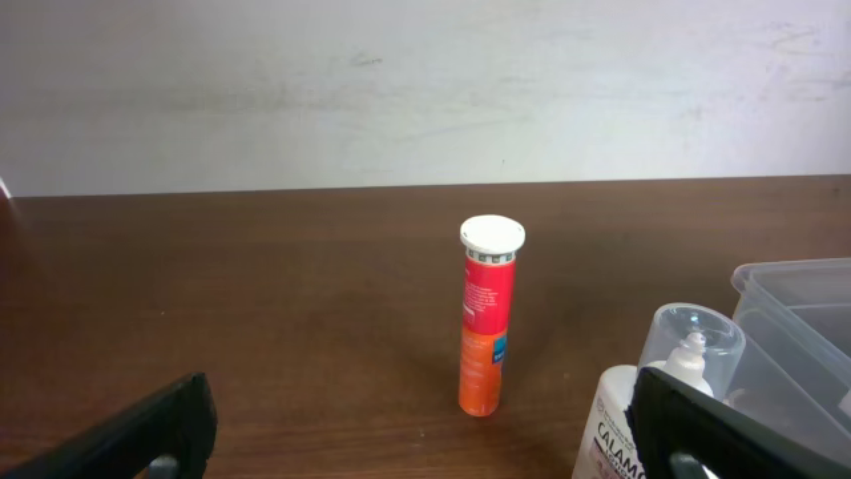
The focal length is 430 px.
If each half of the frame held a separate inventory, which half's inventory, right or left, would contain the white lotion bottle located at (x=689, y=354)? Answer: right
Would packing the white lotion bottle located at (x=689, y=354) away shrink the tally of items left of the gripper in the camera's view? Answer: no
